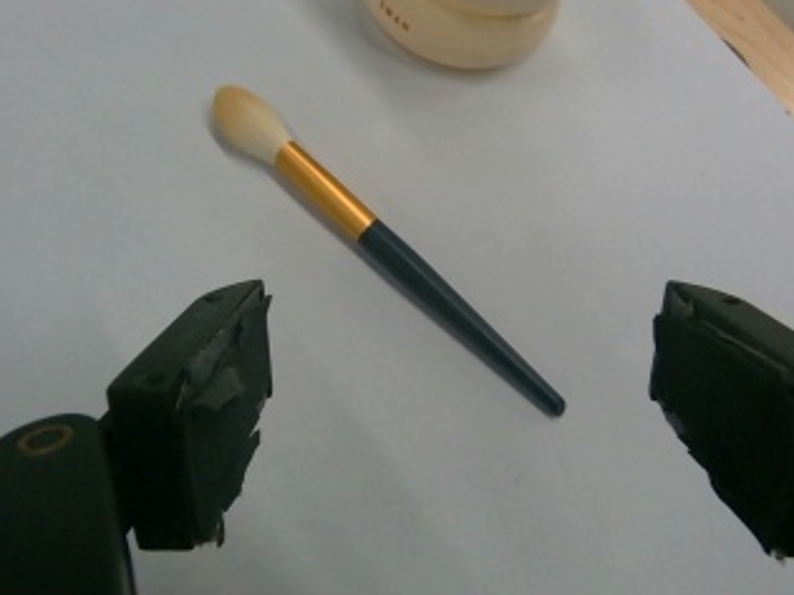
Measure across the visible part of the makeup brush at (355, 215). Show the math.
Physical span ≈ 15.9 cm
Opposite edges: (214, 95), (523, 358)
Span in pixels = √((523 − 214)² + (358 − 95)²) = 406 px
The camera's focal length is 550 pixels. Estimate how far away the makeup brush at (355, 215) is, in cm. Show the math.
Distance from the camera = focal length × physical span / span in pixels = 550 × 15.9 / 406 = 21.5 cm
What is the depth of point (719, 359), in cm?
8.0
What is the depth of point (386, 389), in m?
0.203
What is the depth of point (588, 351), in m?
0.229
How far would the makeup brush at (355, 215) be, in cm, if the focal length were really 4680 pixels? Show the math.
Distance from the camera = focal length × physical span / span in pixels = 4680 × 15.9 / 406 = 183.3 cm
